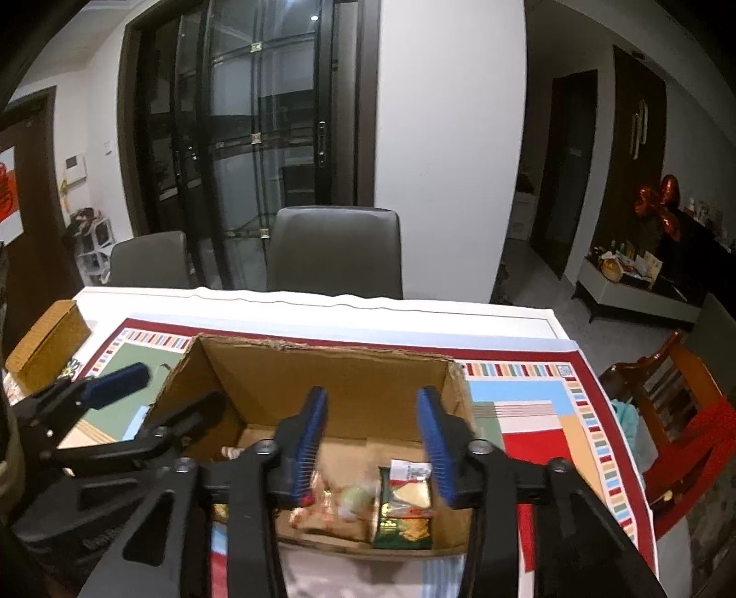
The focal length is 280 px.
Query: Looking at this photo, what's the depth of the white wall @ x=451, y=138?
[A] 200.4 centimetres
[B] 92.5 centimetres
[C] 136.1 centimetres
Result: B
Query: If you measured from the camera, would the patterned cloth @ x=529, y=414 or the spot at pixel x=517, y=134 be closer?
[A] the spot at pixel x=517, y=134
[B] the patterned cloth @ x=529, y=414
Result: B
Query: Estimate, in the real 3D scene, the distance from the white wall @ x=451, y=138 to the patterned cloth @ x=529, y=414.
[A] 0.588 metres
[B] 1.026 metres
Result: B
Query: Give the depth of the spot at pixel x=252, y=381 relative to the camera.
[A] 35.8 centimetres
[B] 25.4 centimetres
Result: B
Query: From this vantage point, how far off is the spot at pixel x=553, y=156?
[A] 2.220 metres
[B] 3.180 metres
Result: A
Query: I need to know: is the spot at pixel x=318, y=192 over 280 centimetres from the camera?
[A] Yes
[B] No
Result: B
